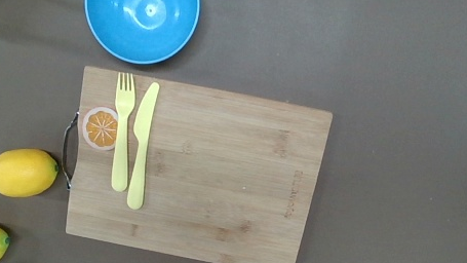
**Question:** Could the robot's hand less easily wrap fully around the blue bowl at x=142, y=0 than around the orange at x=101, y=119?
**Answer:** yes

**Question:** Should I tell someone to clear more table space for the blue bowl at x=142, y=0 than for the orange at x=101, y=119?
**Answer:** yes

